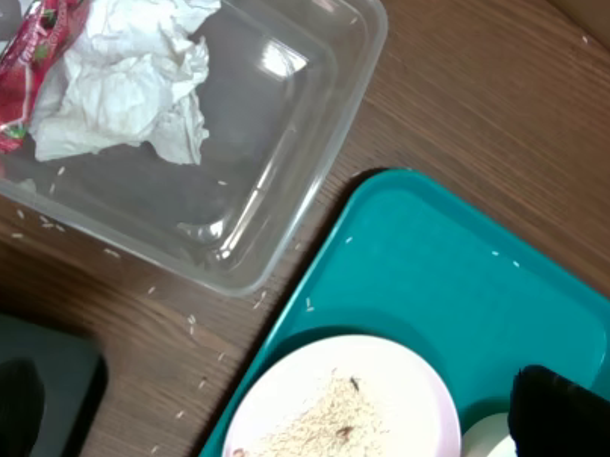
hand lateral shift for the red wrapper (centimeters; use signs: + is right)	-15.7
the crumpled tissue side relative to gripper (left/right)	left
end effector line-up move for the plate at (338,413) (centimeters; count right and down as positive)	[+4.6, +23.2]
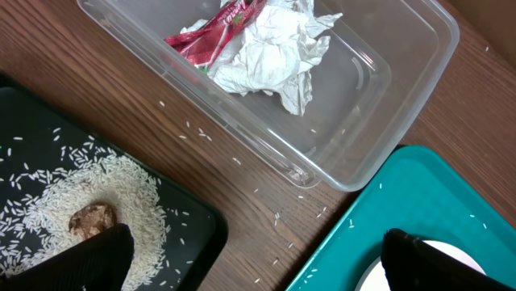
hand lateral shift for the teal tray at (418,186) (centimeters; use signs: + is right)	+19.5
the black tray at (33,137) side relative to gripper (left/right)	left
end effector line-up move for the red wrapper at (214,32) (centimeters; count right and down as positive)	[-4.1, -6.0]
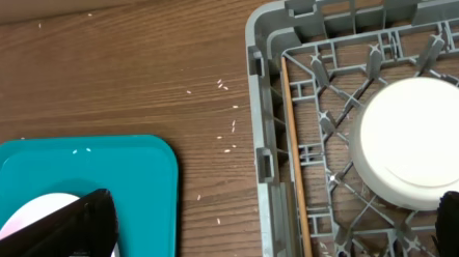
hand lateral shift for the upturned white bowl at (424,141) (centimeters; positive means right)	+11.6
